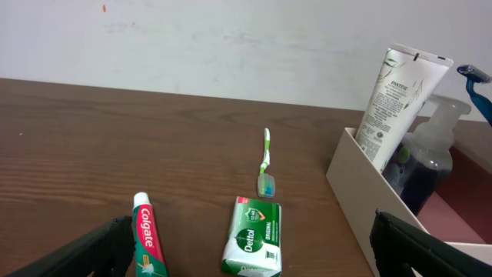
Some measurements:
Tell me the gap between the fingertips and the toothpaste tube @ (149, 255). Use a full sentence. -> Measured at the fingertips, my distance to the toothpaste tube @ (149, 255) is 185 millimeters.
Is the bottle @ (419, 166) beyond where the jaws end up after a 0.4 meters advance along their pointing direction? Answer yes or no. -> no
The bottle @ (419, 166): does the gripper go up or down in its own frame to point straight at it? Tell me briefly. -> You'd move down.
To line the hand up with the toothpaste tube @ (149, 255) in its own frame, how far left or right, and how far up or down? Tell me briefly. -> You'd move 93 millimeters left and 130 millimeters down.
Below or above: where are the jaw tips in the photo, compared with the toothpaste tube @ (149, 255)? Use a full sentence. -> In the photo, the jaw tips are above the toothpaste tube @ (149, 255).
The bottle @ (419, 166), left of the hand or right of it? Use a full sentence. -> Relative to the end effector, the bottle @ (419, 166) falls on the right.
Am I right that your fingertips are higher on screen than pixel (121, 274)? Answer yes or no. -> Yes.
